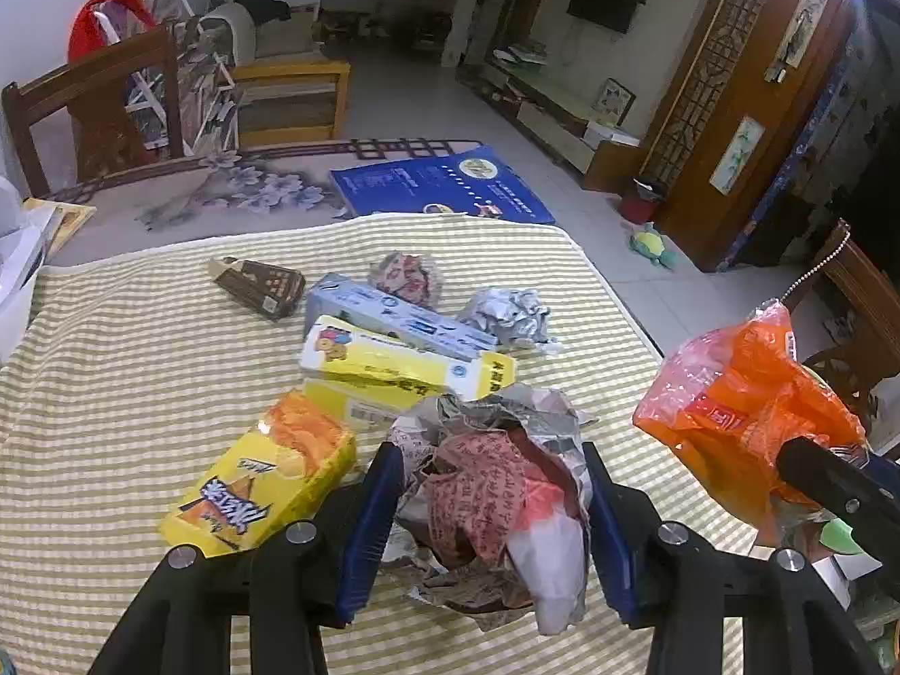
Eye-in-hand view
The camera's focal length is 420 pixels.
In the photo, is the silver wrapper right or left of the yellow chip bag at 263,478? right
Imagine someone sliding the small crumpled ball over to the yellow chip bag at 263,478. Right or left, in the image? left
If the robot picked up the yellow chip bag at 263,478, which horizontal direction would it need to carry it to reach the yellow box at 399,362? right
